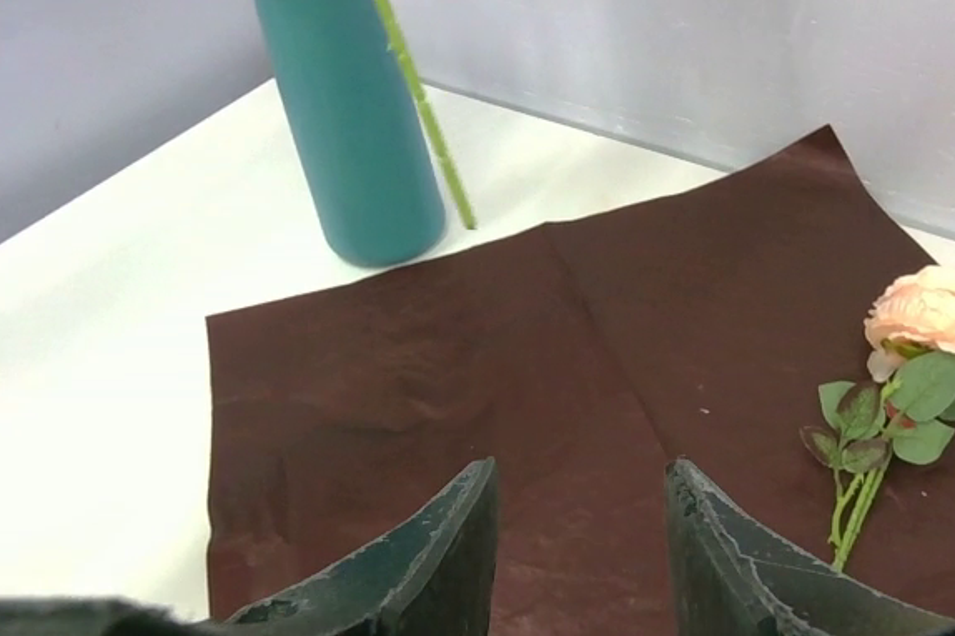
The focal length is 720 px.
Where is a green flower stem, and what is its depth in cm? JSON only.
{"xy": [470, 222], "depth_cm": 58.2}
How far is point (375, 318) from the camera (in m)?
0.533
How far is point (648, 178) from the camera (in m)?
0.629
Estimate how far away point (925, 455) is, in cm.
41.5
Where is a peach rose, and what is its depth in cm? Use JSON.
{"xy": [935, 310], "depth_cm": 43.0}
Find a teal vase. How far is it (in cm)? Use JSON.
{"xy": [353, 119], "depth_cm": 47.9}
